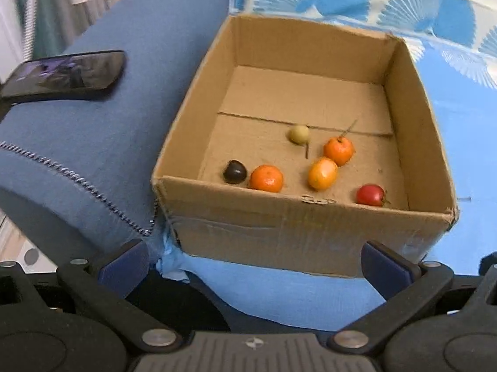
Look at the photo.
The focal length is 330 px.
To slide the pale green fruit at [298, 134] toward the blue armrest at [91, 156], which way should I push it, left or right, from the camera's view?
Left
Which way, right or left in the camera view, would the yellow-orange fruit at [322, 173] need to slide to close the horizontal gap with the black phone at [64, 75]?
Left
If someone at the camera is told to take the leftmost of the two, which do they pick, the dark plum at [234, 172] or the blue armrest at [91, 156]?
The blue armrest
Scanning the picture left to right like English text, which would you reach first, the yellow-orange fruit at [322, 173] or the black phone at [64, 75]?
The black phone
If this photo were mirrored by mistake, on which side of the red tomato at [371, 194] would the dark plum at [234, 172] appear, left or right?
Right
